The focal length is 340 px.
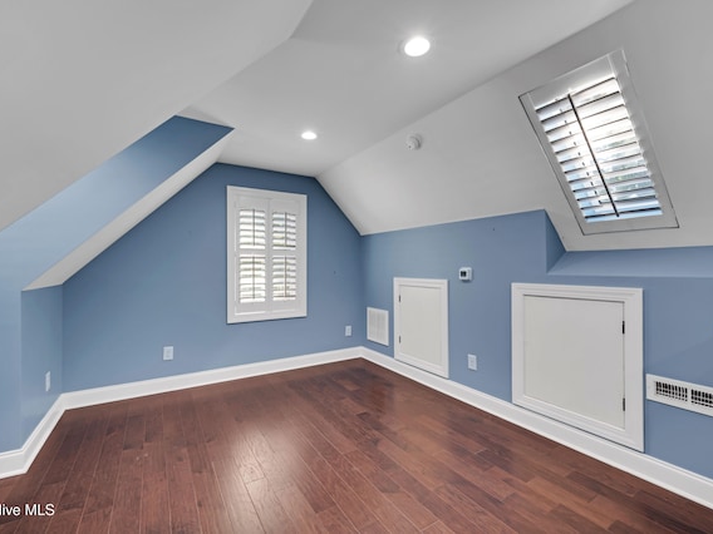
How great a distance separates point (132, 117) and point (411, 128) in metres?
2.06

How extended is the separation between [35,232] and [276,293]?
91.8 inches

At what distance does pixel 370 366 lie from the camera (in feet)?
14.1

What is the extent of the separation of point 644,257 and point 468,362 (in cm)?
158

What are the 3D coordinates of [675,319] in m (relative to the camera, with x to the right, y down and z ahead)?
(1.85, 0.30, 2.07)

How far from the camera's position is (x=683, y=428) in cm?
202

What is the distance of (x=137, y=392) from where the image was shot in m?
3.26

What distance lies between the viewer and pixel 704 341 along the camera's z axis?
1.97 metres

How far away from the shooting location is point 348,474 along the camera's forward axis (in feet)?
6.91

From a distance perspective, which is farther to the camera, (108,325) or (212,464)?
(108,325)

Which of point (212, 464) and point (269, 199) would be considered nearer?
point (212, 464)

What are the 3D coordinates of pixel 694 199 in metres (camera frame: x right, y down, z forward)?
(1.84, -0.37, 1.95)

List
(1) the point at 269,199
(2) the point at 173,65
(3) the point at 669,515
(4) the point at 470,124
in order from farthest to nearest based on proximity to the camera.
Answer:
(1) the point at 269,199 → (4) the point at 470,124 → (3) the point at 669,515 → (2) the point at 173,65

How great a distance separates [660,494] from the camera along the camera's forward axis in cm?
199

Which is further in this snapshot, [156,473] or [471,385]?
[471,385]

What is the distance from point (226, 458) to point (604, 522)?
7.08 feet

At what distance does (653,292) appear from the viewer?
7.08 ft

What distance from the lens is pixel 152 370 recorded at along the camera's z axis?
335 cm

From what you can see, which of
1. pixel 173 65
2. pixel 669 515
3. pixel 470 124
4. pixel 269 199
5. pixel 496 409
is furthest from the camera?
pixel 269 199

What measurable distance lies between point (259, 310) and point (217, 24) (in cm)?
317

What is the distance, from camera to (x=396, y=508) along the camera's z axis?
1.83 metres

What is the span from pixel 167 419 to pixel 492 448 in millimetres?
2546

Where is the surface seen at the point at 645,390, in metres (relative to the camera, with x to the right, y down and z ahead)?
(1.75, 0.75, 2.16)
